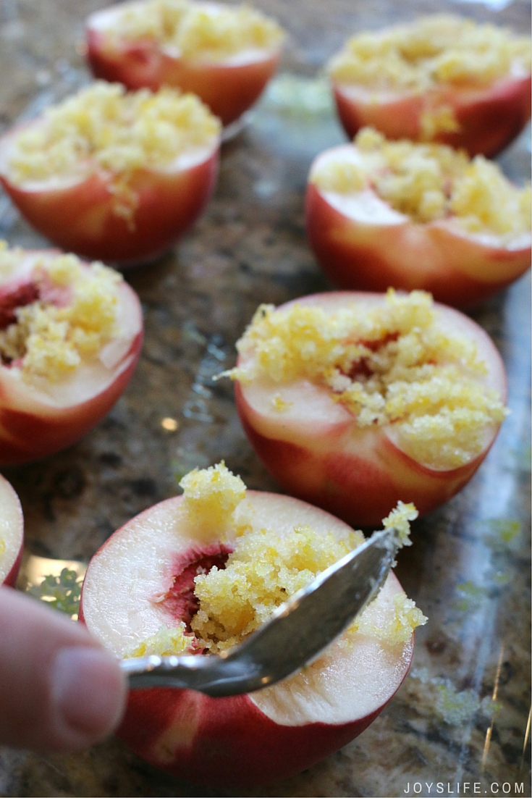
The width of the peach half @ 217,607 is 64 millimeters.
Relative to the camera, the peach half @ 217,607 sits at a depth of 240 millimeters.
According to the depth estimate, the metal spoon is 218 millimeters from the camera.
